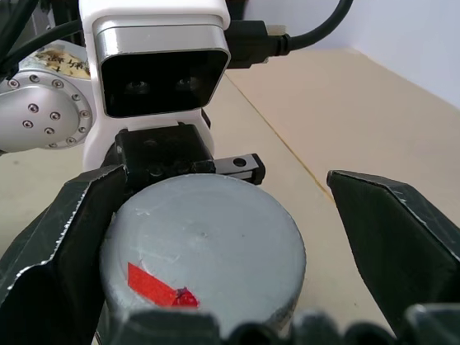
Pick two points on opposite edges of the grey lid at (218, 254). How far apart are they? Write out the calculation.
Physical span ≈ 4.8 cm
Edge pixels: (106, 235), (304, 269)
Span in pixels = √((304 − 106)² + (269 − 235)²) = 201 px
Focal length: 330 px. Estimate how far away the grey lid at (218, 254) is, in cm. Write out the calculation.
Depth = focal length × physical span ÷ span in pixels = 330 × 4.8 ÷ 201 = 7.9 cm
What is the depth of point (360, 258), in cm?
8.4
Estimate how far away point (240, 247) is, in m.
0.080
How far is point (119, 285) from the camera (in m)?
0.068
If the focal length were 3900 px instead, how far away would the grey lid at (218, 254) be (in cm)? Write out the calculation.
Depth = focal length × physical span ÷ span in pixels = 3900 × 4.8 ÷ 201 = 93.1 cm
